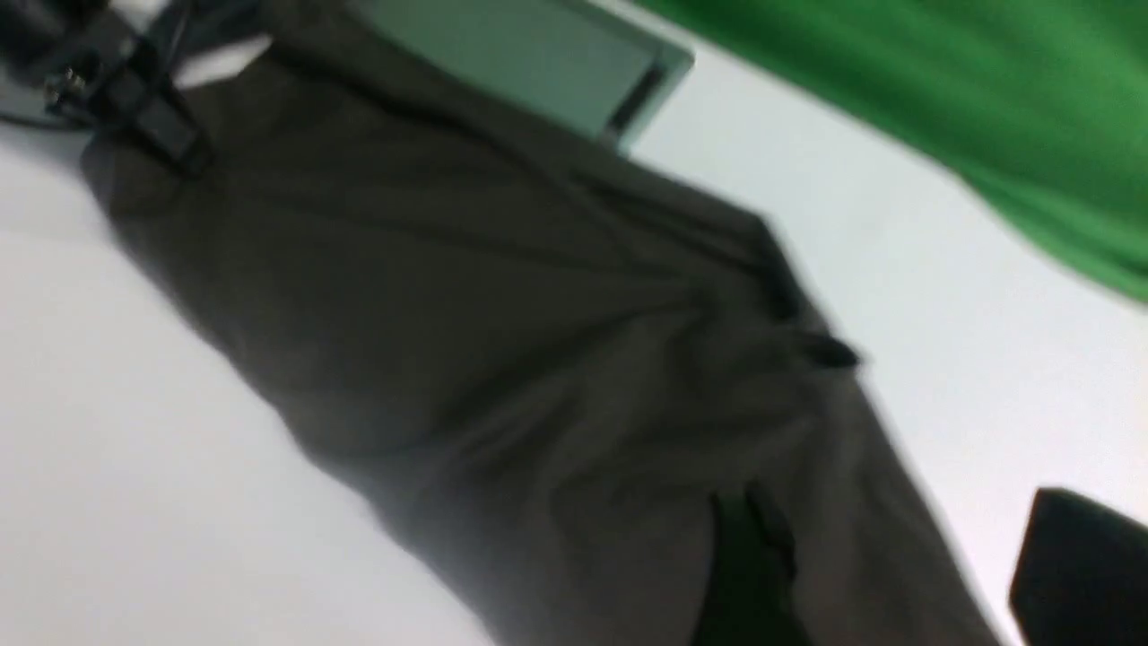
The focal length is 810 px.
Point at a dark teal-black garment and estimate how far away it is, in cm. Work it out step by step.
Pixel: (524, 333)
Opposite edges: (390, 533), (750, 213)
Span in the image = √((750 - 390)² + (533 - 213)²) = 482 px
Real span ≈ 25.5 cm
Distance from the camera = focal length × real span / span in the image = 810 × 25.5 / 482 = 42.9 cm
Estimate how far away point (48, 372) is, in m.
0.447
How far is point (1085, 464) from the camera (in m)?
0.406
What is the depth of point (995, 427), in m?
0.415
